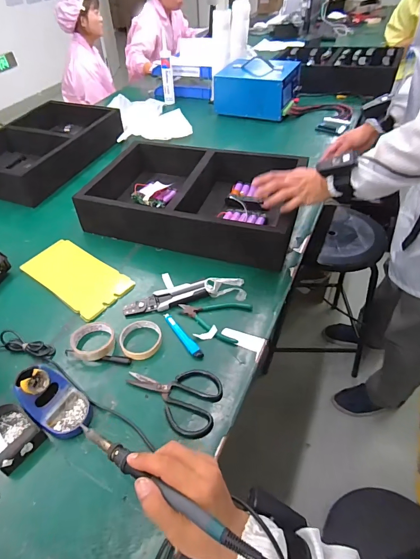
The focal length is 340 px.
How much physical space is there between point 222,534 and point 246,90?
4.663ft

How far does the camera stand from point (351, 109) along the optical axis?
4.395 ft

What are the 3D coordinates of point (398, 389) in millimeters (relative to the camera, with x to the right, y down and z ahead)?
(605, 356, 1181)

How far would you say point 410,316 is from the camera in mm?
985

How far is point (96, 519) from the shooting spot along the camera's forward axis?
47.2cm

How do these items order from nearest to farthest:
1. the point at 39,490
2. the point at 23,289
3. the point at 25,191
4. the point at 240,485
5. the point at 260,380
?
the point at 39,490 < the point at 23,289 < the point at 25,191 < the point at 240,485 < the point at 260,380

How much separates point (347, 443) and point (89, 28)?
213.8 centimetres

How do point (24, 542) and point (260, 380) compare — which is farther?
point (260, 380)

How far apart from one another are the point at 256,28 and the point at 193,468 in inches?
110.79

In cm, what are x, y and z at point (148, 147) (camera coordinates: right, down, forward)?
(-20.1, -42.7, 106.9)

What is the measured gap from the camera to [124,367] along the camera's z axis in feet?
2.09

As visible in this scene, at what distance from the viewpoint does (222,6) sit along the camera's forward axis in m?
1.27

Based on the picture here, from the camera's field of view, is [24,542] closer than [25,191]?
Yes

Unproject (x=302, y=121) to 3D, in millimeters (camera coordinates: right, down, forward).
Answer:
(347, -608, 1324)

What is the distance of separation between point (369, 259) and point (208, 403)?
28.29 inches

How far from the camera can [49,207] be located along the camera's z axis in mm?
1020

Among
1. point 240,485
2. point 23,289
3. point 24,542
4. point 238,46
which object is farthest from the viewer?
point 238,46

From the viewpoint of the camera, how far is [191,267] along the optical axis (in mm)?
823

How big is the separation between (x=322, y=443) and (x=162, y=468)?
3.317ft

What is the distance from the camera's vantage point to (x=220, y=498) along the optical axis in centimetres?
34.7

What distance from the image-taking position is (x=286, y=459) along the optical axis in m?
1.15

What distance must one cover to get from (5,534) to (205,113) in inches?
59.29

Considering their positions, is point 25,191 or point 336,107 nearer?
point 25,191
